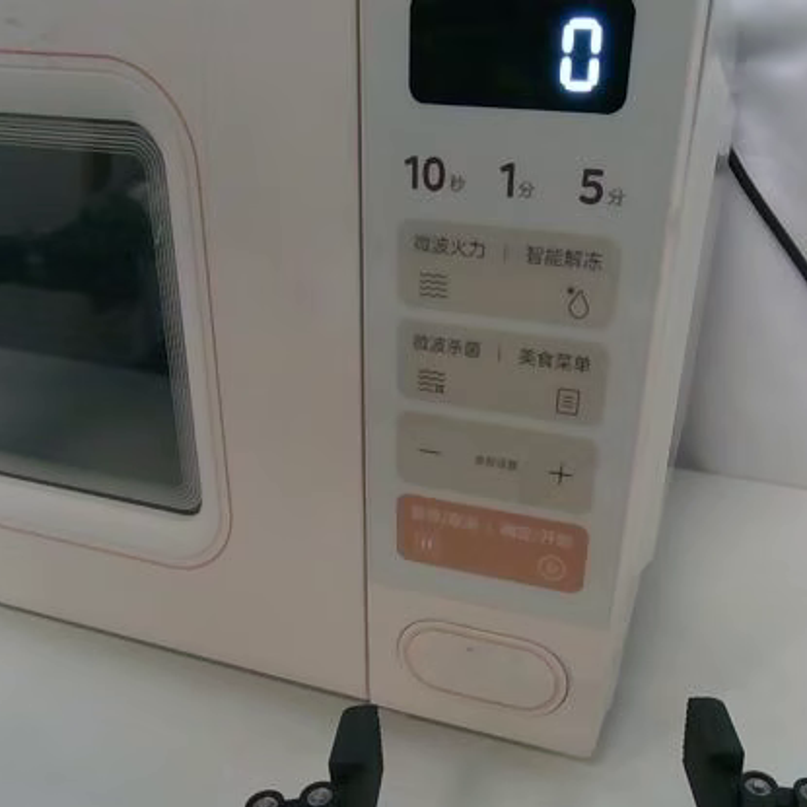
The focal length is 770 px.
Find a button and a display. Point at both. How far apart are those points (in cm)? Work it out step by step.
Button: pixel (452, 660), depth ≈ 25.3 cm
Display: pixel (483, 53), depth ≈ 17.9 cm
Difference in the image plane ≈ 16.0 cm
Depth difference = 25.3 − 17.9 = 7.4 cm
Straight-line distance = √(difference in the image plane² + depth difference²) = √(16.0² + 7.4²) = 17.6 cm
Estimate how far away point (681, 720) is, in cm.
29.6
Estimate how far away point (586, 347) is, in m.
0.199
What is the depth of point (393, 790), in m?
0.256
